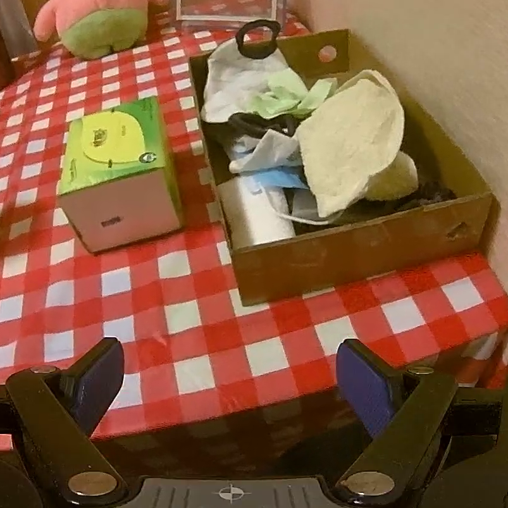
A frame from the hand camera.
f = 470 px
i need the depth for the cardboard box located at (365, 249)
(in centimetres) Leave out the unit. 34.5
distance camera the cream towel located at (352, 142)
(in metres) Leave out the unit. 0.362
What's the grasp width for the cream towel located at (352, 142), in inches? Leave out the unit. 3.6
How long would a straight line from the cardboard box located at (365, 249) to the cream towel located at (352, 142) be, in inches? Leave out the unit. 3.4
